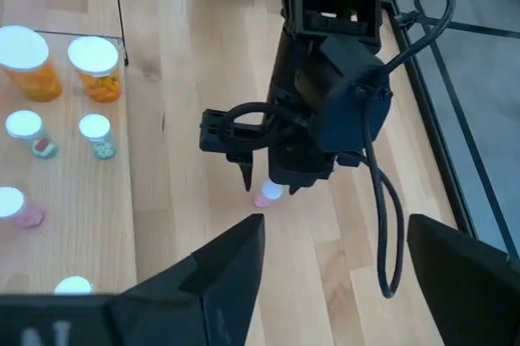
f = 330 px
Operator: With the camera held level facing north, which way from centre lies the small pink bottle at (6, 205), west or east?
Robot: west
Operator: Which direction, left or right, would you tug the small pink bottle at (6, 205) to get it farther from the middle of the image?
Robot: left
